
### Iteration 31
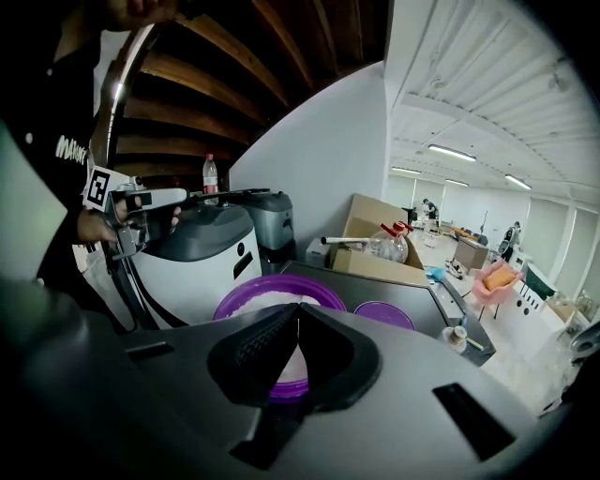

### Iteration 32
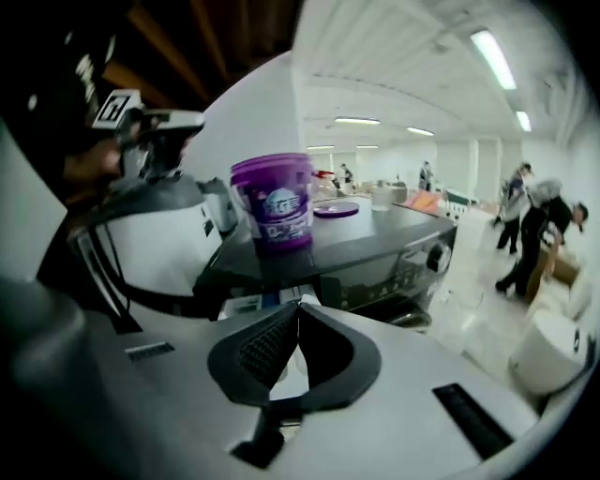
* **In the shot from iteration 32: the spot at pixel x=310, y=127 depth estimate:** 3.52 metres
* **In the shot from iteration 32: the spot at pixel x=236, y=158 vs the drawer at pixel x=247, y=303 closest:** The drawer at pixel x=247, y=303
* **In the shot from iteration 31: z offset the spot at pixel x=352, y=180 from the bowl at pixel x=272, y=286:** 0.99 metres
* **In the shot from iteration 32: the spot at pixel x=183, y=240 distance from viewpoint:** 0.35 metres
